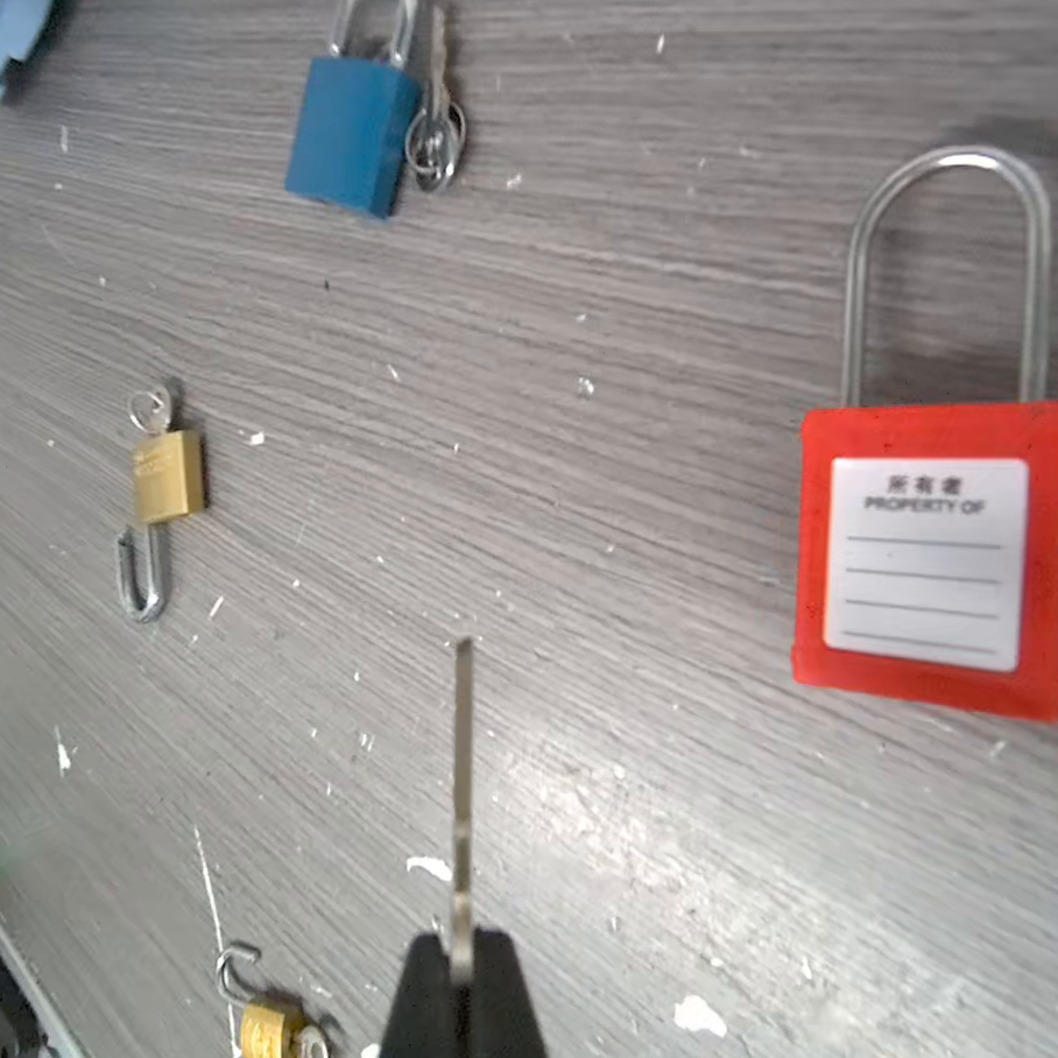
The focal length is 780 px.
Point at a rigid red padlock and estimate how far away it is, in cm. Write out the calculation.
Location: (942, 491)
Endpoints: (927, 702), (956, 145)
Apparent size = sqrt((956 - 927)**2 + (702 - 145)**2) = 558 px
Real size ~ 9.1 cm
Depth = focal length * real size / apparent size = 780 * 9.1 / 558 = 12.7 cm
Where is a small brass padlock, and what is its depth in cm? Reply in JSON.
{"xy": [281, 1044], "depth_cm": 23.9}
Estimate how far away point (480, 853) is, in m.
0.20
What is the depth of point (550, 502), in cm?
19.0
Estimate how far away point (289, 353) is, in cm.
24.7
